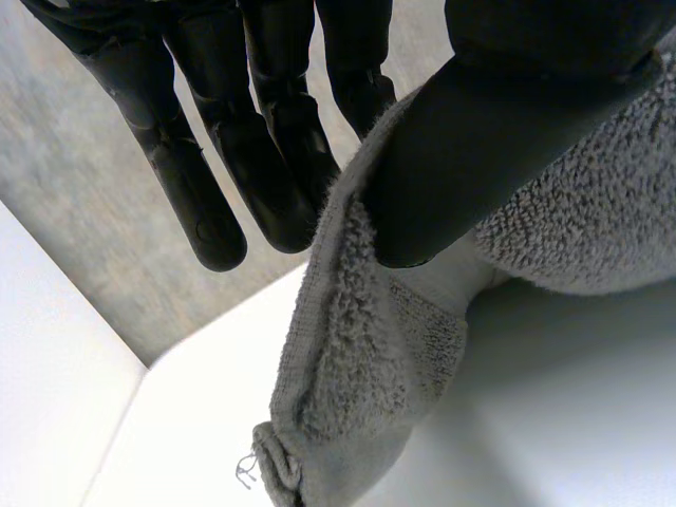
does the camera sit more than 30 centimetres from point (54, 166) Yes
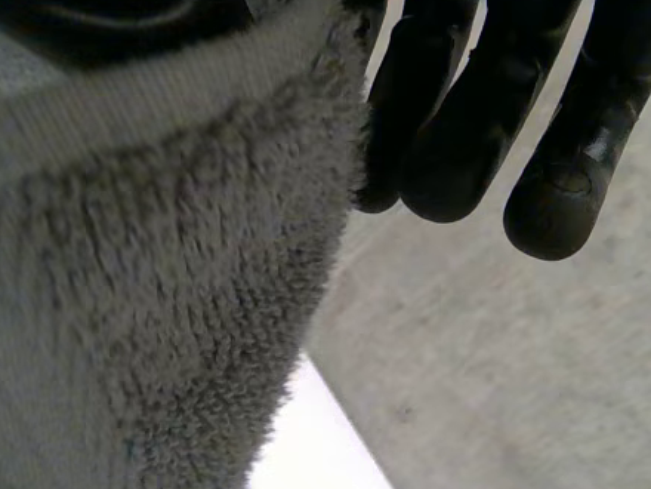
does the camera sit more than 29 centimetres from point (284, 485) Yes
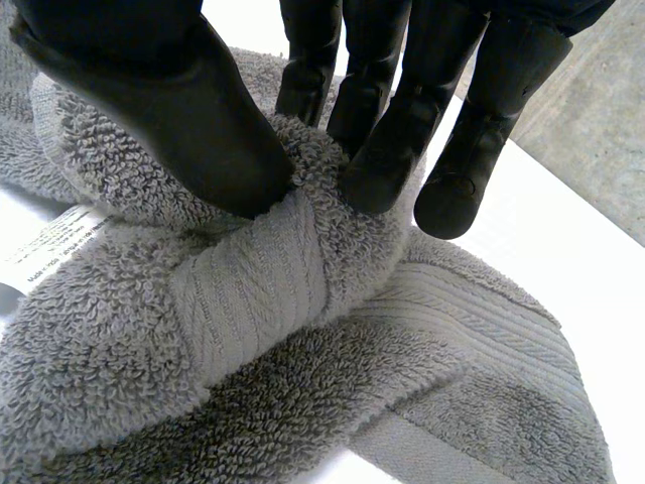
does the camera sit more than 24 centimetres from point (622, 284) Yes
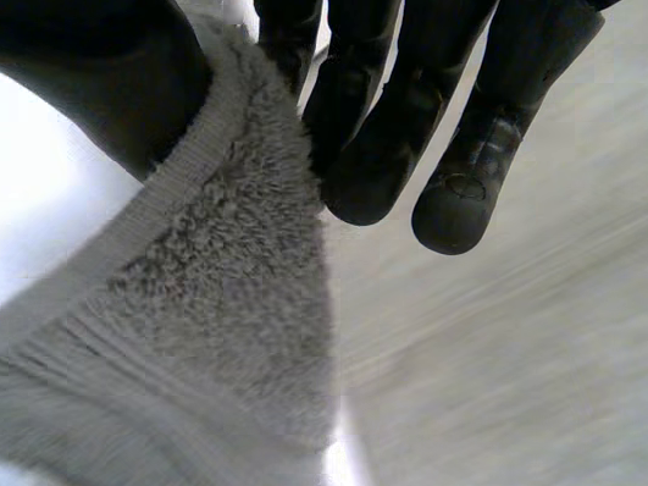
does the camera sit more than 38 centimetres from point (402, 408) Yes
